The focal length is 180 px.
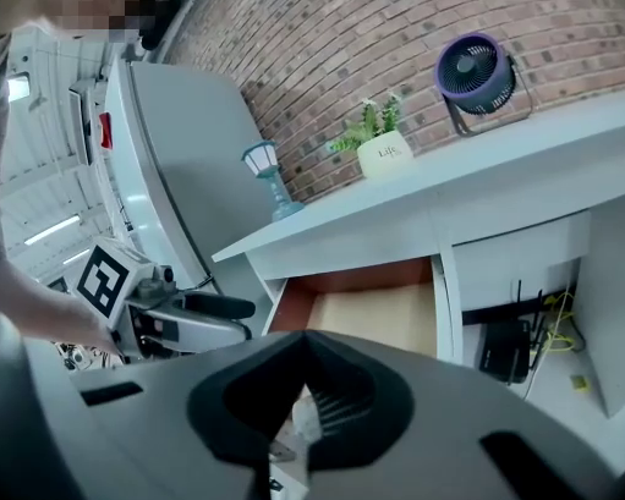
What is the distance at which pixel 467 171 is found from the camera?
0.270ft

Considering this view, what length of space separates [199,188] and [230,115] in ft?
1.267

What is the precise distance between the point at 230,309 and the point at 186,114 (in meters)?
0.645

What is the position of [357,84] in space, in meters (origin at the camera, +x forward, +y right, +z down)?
(0.508, 0.167, -0.580)

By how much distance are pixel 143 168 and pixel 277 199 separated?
0.364m

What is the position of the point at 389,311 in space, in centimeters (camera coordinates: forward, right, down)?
(30.5, 13.5, 10.7)

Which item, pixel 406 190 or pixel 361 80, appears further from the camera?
pixel 361 80

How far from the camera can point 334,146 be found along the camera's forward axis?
0.444m

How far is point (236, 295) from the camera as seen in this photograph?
0.499 metres

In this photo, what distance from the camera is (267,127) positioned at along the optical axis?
2.480ft

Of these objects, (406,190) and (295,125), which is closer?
(406,190)

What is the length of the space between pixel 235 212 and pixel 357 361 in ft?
1.877

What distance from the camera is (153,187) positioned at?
0.357 m

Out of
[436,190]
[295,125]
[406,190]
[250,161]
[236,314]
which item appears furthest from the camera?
[295,125]

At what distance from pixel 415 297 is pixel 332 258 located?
0.565 feet

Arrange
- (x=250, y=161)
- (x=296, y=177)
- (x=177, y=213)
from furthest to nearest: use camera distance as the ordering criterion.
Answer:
(x=296, y=177), (x=177, y=213), (x=250, y=161)

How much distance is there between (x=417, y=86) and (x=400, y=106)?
91 mm

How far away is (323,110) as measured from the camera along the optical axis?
611 millimetres

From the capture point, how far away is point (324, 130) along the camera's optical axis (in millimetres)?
647

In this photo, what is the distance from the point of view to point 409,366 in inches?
2.52

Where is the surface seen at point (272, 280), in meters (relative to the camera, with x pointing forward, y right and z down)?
(0.360, -0.080, 0.061)

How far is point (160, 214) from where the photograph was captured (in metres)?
0.368

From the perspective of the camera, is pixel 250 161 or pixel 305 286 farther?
pixel 305 286
